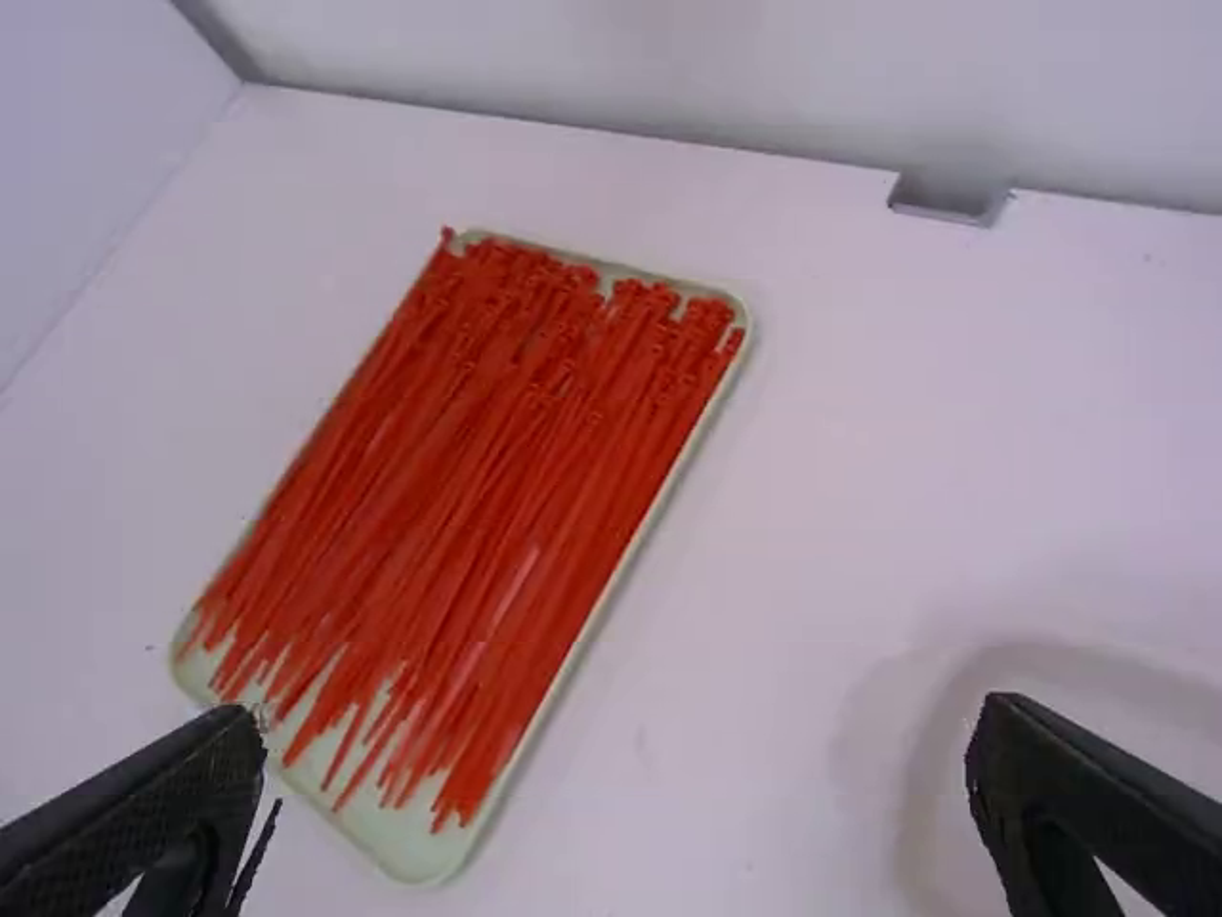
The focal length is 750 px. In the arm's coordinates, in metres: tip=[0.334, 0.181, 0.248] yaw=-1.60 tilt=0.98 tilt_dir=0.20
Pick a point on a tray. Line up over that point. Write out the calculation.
Tray: pixel (411, 862)
Where the gripper would land: (829, 827)
Gap right in the picture ~ -0.213 m
Gap up in the picture ~ -0.013 m
Picture right, in the arm's axes = (cos(yaw), sin(yaw)) = (cos(-1.60), sin(-1.60)) = (-0.029, -1.000)
Picture up, in the arm's axes = (-sin(yaw), cos(yaw)) = (1.000, -0.029)
Move = gap right * picture right + gap up * picture up = -0.213 * (-0.029, -1.000) + (-0.013) * (1.000, -0.029) = (-0.007, 0.213) m
Target = tip + move = (0.334, 0.181) + (-0.007, 0.213) = (0.327, 0.394) m
Length of the move = sqrt((-0.007)**2 + 0.213**2) = 0.213 m
Lined up before moving (within 0.02 m)? 0.213 >= 0.02, so no
